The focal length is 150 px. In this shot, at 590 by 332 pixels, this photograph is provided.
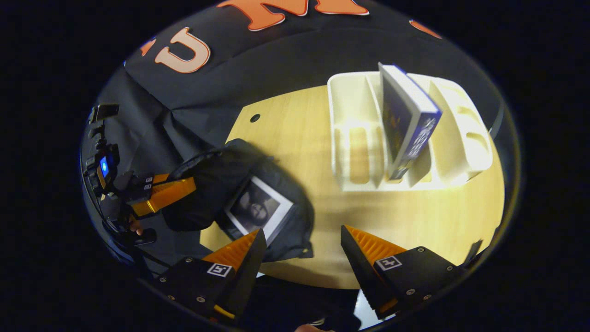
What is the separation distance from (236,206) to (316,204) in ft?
0.772

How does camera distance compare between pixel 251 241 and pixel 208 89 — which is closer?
pixel 251 241

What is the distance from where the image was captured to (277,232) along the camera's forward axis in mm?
319

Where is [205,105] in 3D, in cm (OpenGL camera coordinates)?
(-51.2, 41.5, -64.8)

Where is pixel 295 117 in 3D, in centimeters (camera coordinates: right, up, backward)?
(0.0, 22.0, -51.9)

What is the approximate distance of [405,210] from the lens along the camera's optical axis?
24.9cm

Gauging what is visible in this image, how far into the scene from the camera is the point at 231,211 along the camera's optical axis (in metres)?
0.405

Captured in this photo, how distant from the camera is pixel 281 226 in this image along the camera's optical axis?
0.321 metres

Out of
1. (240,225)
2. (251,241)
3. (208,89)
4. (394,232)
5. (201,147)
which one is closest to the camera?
(251,241)

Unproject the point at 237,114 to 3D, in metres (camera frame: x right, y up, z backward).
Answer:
(-0.346, 0.374, -0.769)

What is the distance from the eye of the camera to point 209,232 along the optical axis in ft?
1.506

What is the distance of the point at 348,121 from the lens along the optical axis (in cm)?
37.8

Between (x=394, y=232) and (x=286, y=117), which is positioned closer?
(x=394, y=232)

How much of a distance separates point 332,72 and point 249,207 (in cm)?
59.9

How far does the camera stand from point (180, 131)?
2.266ft

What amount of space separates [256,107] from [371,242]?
0.762 m

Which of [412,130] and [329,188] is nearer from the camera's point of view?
[412,130]

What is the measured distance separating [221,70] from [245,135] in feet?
1.165

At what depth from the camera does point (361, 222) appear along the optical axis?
285mm

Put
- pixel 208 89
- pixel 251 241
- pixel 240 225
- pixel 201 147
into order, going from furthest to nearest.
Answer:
pixel 201 147
pixel 208 89
pixel 240 225
pixel 251 241

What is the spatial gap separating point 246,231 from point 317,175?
26.4cm

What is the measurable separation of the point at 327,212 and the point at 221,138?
0.878m

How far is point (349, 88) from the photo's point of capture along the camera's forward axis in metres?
0.271
